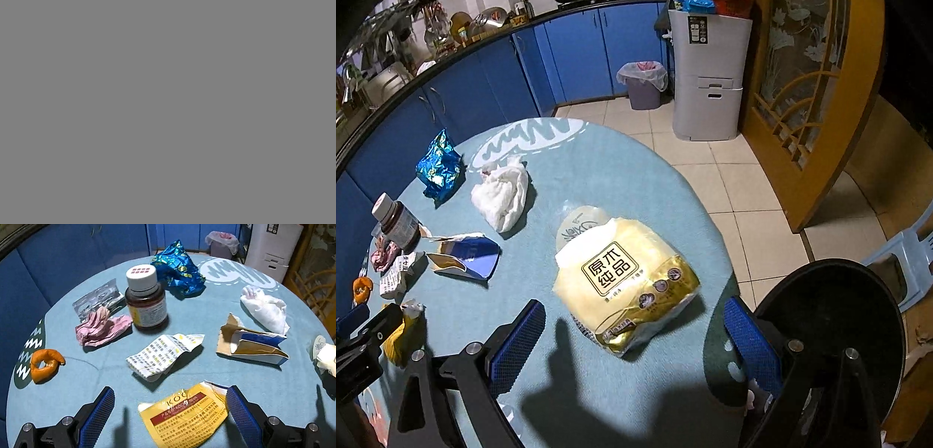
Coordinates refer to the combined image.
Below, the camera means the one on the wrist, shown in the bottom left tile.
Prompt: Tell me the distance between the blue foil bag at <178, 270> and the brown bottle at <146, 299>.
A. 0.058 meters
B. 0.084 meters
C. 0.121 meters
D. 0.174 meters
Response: B

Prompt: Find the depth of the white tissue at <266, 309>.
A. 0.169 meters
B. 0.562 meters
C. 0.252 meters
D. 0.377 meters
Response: A

